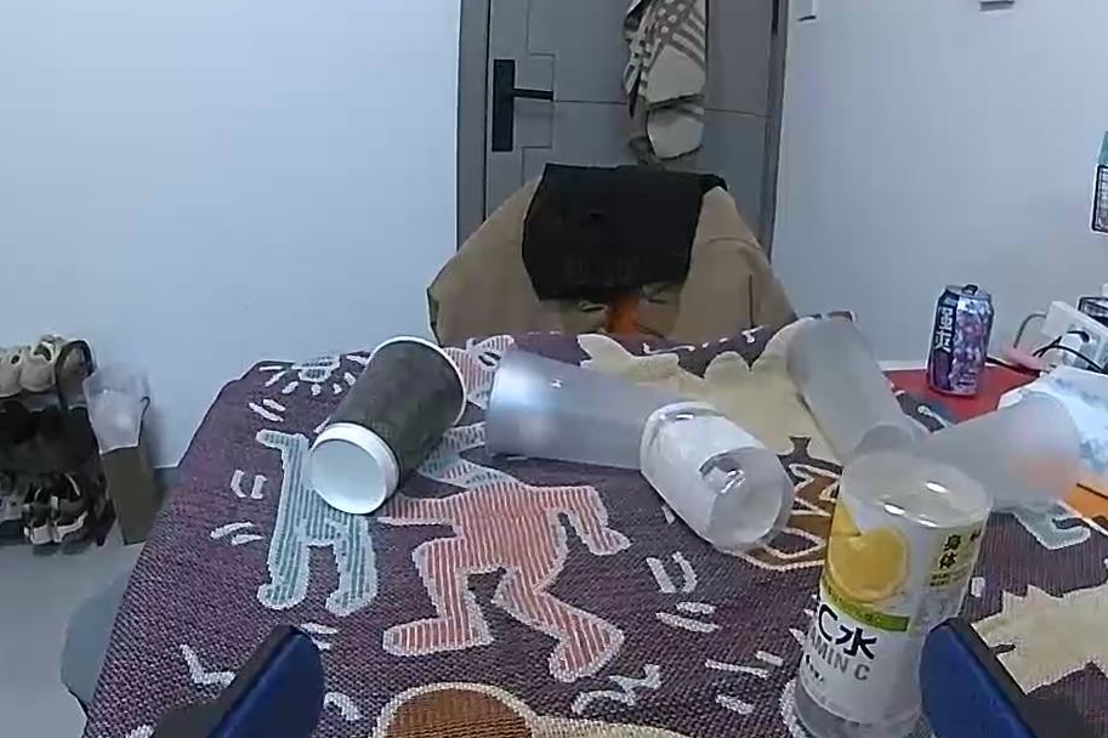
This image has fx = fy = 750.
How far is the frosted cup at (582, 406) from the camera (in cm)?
55.5
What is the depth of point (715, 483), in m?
0.450
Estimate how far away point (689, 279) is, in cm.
115.8
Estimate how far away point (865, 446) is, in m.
0.530
